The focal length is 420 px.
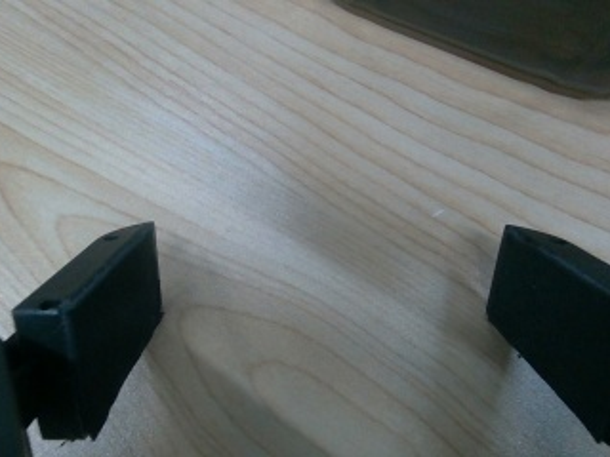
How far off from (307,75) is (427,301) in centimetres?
8.3

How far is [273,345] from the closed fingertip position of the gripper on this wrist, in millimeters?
28

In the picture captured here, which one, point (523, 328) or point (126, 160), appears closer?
point (523, 328)

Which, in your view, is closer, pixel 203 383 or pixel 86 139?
pixel 203 383

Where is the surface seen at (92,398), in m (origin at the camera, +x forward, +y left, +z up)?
(0.063, 0.033, -0.027)

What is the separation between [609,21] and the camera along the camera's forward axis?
13.3 cm

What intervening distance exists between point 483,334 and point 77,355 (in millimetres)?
86

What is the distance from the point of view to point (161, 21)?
149mm

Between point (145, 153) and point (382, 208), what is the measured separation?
0.071 m

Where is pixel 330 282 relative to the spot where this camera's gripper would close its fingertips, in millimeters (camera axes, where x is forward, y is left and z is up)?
(-8, -3, -7)

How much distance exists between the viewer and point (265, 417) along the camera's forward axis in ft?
0.293

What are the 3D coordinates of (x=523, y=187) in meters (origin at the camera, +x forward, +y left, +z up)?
(0.121, -0.062, 0.012)

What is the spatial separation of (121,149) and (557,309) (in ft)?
0.381

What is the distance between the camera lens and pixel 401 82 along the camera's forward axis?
0.138 metres

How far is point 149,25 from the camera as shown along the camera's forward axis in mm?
148

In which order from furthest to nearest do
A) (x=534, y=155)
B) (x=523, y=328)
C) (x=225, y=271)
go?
(x=534, y=155) → (x=225, y=271) → (x=523, y=328)

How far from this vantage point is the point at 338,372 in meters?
0.095

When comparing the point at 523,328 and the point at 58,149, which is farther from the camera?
the point at 58,149

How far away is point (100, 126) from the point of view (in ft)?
0.411

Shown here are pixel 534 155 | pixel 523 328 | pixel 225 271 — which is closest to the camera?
pixel 523 328

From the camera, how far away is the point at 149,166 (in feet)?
0.390

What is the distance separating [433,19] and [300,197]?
85 mm

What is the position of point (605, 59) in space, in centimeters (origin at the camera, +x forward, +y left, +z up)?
(13.8, -9.7, 5.5)

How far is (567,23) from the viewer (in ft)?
0.443

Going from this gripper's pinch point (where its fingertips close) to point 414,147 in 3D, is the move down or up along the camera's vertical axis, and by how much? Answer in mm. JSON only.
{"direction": "up", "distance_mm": 31}

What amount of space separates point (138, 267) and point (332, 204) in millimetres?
56

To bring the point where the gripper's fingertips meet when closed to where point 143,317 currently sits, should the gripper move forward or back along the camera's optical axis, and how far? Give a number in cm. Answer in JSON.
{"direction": "back", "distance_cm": 3.3}
